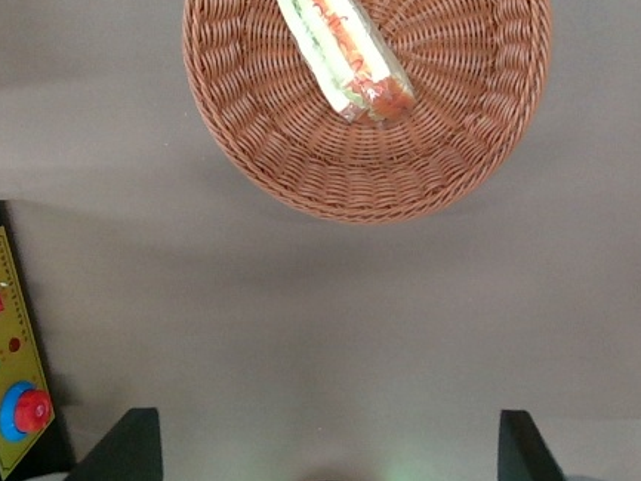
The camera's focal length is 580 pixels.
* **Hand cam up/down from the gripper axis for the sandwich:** Up.
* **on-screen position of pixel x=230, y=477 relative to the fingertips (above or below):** Below.
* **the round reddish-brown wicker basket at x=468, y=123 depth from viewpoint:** 20 inches.
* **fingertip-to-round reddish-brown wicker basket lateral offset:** Right 4 inches.
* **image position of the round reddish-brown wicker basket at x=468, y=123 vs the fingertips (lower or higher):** Higher.
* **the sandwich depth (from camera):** 16 inches.
